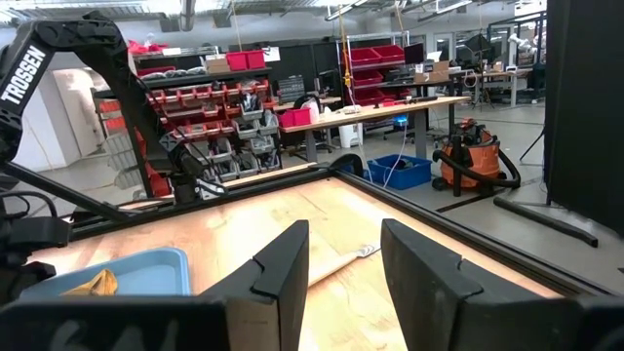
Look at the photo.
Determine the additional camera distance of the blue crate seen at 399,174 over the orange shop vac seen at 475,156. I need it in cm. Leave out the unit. 45
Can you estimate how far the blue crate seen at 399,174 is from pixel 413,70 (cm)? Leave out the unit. 155
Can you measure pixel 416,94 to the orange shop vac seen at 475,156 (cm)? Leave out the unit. 145
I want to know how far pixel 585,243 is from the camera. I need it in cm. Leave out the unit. 171
